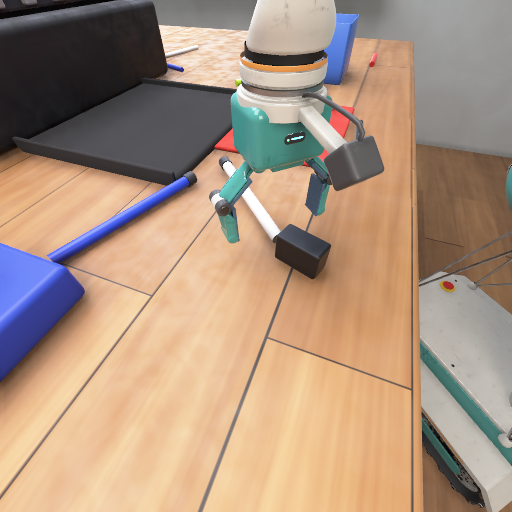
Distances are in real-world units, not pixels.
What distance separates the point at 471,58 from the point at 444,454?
83.82 inches

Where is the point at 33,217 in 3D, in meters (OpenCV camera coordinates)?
(-0.312, -0.054, 0.373)

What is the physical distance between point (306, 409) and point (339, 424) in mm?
26

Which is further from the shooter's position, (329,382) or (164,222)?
(164,222)

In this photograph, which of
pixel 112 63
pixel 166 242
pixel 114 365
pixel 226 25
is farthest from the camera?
pixel 226 25

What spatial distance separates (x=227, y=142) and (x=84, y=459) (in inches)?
18.86

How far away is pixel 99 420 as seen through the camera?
0.686ft

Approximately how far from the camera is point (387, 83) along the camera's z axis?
0.741m

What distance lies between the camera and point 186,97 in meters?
0.641

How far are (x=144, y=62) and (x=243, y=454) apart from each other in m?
0.894

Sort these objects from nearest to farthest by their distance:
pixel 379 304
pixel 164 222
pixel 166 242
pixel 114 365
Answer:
pixel 114 365, pixel 379 304, pixel 166 242, pixel 164 222

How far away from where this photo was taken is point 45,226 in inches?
14.17

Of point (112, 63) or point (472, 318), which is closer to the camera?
point (112, 63)

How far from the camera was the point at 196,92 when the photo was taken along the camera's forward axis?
66.4cm

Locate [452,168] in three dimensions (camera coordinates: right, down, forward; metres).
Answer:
(1.347, -0.600, 1.820)

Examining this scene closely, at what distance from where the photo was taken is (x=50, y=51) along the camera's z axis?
50.6 cm

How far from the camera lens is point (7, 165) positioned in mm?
466

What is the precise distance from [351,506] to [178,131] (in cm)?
57.5

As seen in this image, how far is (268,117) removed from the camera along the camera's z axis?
0.191 meters

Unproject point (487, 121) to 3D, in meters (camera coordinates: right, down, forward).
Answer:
(1.579, -0.917, 1.811)

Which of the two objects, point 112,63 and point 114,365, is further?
point 112,63

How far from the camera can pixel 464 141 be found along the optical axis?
1938mm

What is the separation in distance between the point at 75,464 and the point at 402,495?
0.229 meters
